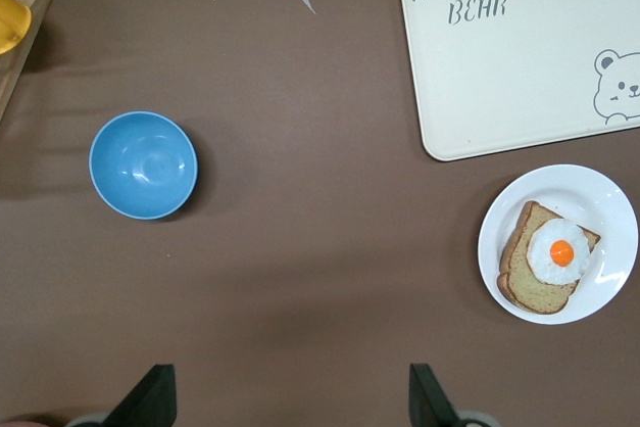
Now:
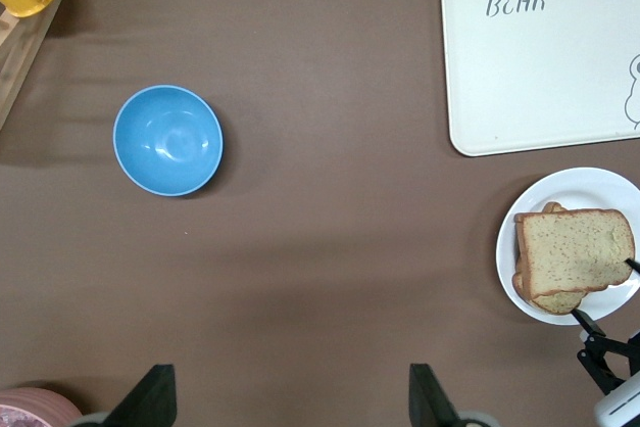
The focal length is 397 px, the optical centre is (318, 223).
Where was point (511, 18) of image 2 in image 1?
[474, 25]
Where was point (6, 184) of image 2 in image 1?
out of view
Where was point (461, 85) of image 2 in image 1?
[430, 92]
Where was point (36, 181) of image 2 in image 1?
[18, 213]
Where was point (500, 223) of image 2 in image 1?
[480, 226]
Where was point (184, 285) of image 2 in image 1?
[169, 307]
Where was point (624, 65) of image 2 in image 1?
[589, 63]
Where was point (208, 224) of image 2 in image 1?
[190, 245]
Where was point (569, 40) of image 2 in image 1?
[532, 42]
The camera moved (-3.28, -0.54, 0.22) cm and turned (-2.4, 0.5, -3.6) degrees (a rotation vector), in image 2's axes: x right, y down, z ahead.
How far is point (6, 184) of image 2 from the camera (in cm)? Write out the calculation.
Same point in image 1: out of view, so can't triangulate
Estimated depth ≈ 54.1 cm
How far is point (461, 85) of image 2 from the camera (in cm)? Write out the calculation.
Same point in image 1: (430, 92)
Lens distortion: small
With the camera's turn undone = (430, 92) rotated by (2.4, -0.5, 3.6) degrees = (436, 81)
Shift in x = 436 − 461 = -25 px
Pixels from centre = 436 − 318 = 118 px
Depth = (focal length × move right − pixels from centre × move ahead) ÷ shift = (397 × (-3.28) − 118 × 0.22) ÷ (-25) = (-1302.16 − 25.96) ÷ (-25) = -1328.12 ÷ (-25) = 53.1 cm
